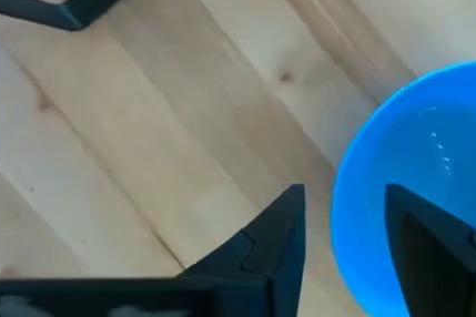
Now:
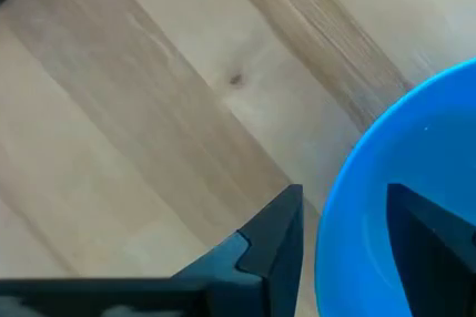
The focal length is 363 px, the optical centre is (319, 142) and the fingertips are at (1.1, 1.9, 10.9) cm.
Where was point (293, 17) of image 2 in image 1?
[330, 28]
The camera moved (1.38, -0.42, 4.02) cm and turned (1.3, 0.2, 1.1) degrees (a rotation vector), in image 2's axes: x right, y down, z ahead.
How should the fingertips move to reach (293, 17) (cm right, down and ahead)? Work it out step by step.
Match in image 1: (330, 28)
Lens distortion: small
Corrected for the turn = (330, 28) rotated by (-1.3, -0.2, -1.1) degrees = (327, 37)
Shift in x = 327 - 293 = 34 px
Pixels from centre = 327 - 319 = 8 px
Depth = (focal length * move right - pixels from centre * move ahead) / shift = (363 * 1.38 - 8 * 4.02) / 34 = (500.94 - 32.16) / 34 = 468.78 / 34 = 13.8 cm
Right of the camera = (x - centre x) * depth / focal length = (293 - 319) * 13.8 / 363 = -1.0 cm
Down from the camera = (y - centre y) * depth / focal length = (17 - 142) * 13.8 / 363 = -4.8 cm
Offset = (right, down, depth) - fingertips = (-1.0, -4.8, 13.8) - (1.1, 1.9, 10.9) = (-2.1, -6.7, 2.9) cm
Is that point where the fingertips would close? no
